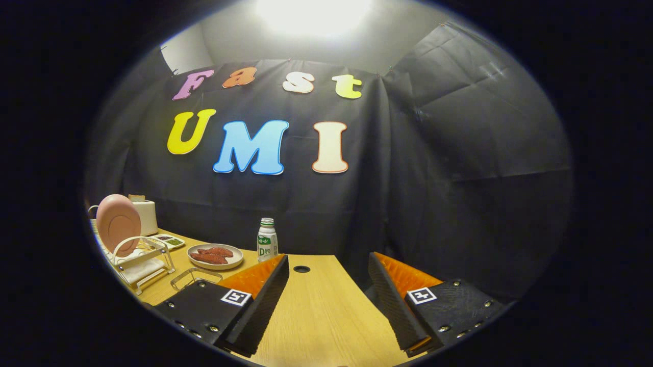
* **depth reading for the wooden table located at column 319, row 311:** 9 inches
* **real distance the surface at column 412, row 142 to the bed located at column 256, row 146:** not in the image
